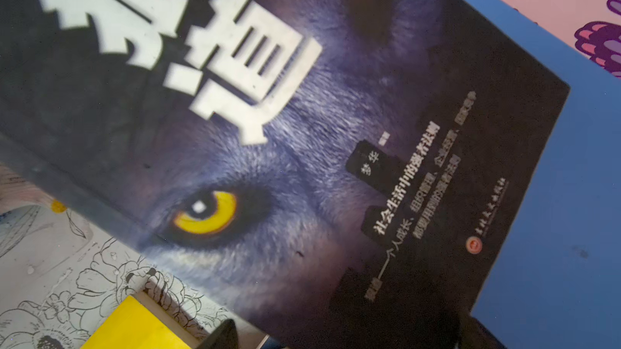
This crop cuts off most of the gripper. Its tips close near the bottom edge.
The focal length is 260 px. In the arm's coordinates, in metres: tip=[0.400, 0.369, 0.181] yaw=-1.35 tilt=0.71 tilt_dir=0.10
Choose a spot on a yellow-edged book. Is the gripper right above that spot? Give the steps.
Yellow-edged book: pixel (140, 343)
Where the gripper would land: (349, 335)
Gap right in the image ≈ -0.158 m
Gap up in the image ≈ -0.041 m
Image right, in the arm's axes = (cos(yaw), sin(yaw)) = (cos(-1.35), sin(-1.35)) = (0.219, -0.976)
Image up, in the arm's axes = (-sin(yaw), cos(yaw)) = (0.976, 0.219)
Move = gap right * image right + gap up * image up = -0.158 * (0.219, -0.976) + (-0.041) * (0.976, 0.219) = (-0.075, 0.145) m
Target = tip + move = (0.400, 0.369) + (-0.075, 0.145) = (0.325, 0.514) m
Length of the move = sqrt((-0.075)^2 + 0.145^2) = 0.163 m
Lined up (within 0.02 m)? 0.163 >= 0.02, so no
